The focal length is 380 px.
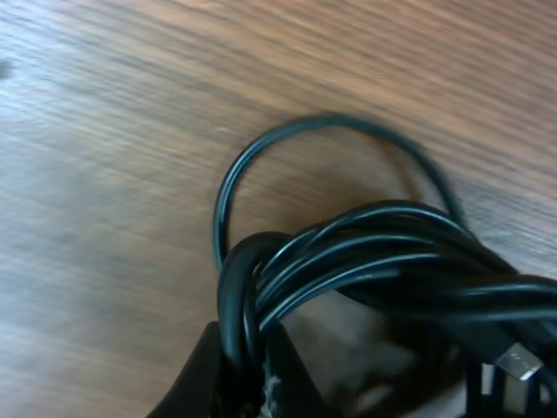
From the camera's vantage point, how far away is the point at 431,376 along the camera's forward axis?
0.378 feet

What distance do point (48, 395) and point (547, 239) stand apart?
15.4 centimetres

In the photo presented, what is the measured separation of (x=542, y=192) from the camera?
0.118 m

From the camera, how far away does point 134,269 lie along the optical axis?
0.333 ft

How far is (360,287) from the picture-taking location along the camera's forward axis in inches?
3.90

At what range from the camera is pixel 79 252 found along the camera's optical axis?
0.324 ft

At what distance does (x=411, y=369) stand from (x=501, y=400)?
0.024 metres

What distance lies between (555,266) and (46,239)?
150 millimetres

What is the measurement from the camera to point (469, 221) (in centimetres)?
11.5

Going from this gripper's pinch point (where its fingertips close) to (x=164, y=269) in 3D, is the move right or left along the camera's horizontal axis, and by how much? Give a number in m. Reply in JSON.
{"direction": "left", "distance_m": 0.023}

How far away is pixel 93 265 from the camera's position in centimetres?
10.0

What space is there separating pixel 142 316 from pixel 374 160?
79 mm

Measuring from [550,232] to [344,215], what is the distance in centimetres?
6.9

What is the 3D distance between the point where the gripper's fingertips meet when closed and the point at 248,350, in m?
0.012

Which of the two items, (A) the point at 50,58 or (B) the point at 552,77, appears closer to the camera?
(A) the point at 50,58

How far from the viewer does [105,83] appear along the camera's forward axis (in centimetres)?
9.6

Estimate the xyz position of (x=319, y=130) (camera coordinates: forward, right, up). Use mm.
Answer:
(106, 11, 22)

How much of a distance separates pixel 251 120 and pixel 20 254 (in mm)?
73

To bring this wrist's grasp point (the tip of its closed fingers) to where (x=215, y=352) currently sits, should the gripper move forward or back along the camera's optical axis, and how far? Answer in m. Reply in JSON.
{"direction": "back", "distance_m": 0.020}

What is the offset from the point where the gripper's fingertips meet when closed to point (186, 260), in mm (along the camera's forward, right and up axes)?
(9, -17, 20)

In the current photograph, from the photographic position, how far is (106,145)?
97 mm

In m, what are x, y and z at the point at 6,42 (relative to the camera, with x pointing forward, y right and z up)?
(0.091, -0.070, 0.043)

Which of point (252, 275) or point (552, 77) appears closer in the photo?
point (252, 275)

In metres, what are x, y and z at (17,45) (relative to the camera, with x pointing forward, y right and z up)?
(0.091, -0.067, 0.042)
